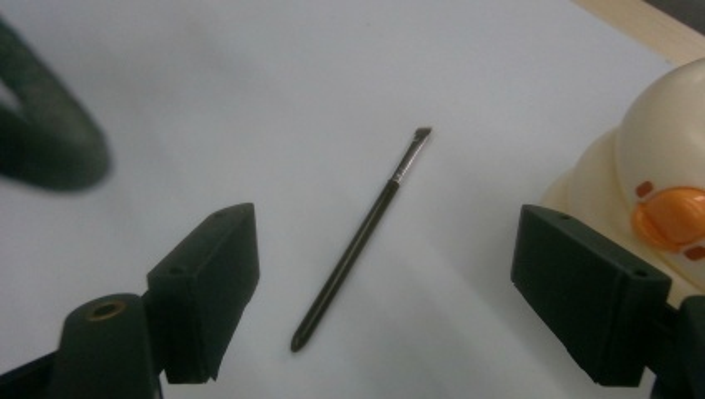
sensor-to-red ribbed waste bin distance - No red ribbed waste bin visible.
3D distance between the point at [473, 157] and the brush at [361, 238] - 9.1 cm.
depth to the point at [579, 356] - 7.7 cm.
